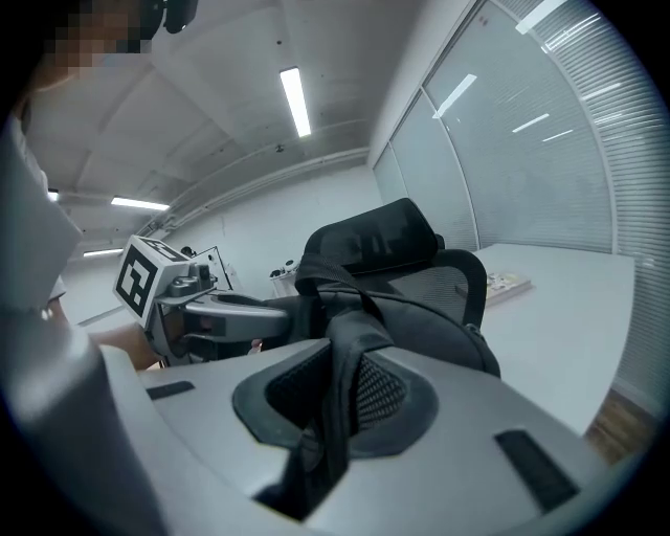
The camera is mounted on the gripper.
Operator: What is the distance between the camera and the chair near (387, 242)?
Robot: 37.0 centimetres or so.
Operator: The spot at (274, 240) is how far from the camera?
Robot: Roughly 327.2 centimetres from the viewpoint.
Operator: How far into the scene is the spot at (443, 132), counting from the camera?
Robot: 103.6 centimetres or so.
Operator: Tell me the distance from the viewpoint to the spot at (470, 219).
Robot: Estimated at 115.8 centimetres.
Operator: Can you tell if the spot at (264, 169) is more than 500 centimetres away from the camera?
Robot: no
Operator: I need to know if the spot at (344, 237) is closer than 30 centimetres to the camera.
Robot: no
